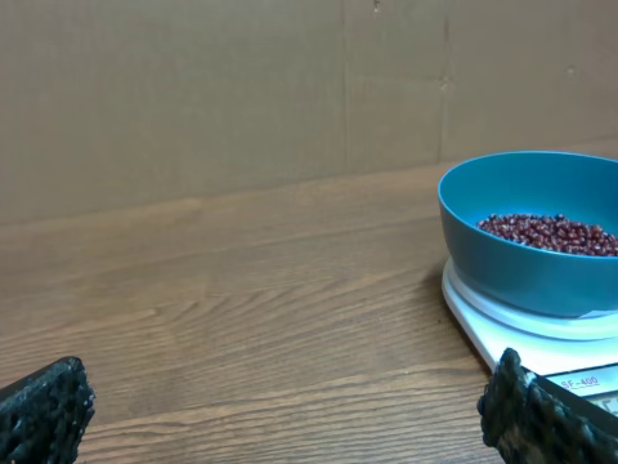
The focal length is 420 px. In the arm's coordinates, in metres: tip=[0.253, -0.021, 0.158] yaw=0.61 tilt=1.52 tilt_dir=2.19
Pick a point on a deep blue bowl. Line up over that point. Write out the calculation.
Deep blue bowl: at (607, 192)
Spot straight below the gripper: below the image
Gap right in the image ≈ 0.252 m
Gap up in the image ≈ 0.250 m
Image right, in the arm's axes = (cos(yaw), sin(yaw)) = (cos(0.61), sin(0.61)) = (0.820, 0.573)
Image up, in the arm's axes = (-sin(yaw), cos(yaw)) = (-0.573, 0.820)
Move = gap right × image right + gap up × image up = 0.252 × (0.820, 0.573) + 0.250 × (-0.573, 0.820) = (0.063, 0.349) m
New position = tip + move = (0.253, -0.021) + (0.063, 0.349) = (0.316, 0.328) m
Length of the move = √(0.063² + 0.349²) = 0.355 m
Already lined up (within 0.02 m)? 0.355 ≥ 0.02, so no
